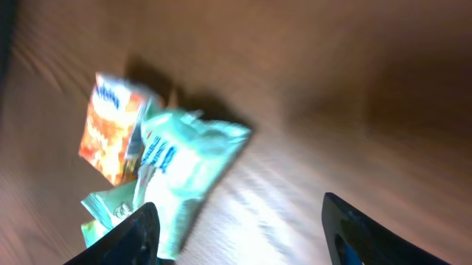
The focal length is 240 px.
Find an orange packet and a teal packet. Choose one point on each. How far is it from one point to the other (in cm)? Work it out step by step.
Orange packet: at (110, 149), depth ≈ 17.3 cm
Teal packet: at (194, 146), depth ≈ 14.1 cm
Difference across the image ≈ 6.6 cm
Depth difference = 17.3 − 14.1 = 3.2 cm
Total distance = √(difference across the image² + depth difference²) = √(6.6² + 3.2²) = 7.3 cm
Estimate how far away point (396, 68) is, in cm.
11.9
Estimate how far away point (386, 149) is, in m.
0.123
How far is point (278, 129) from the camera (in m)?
0.148
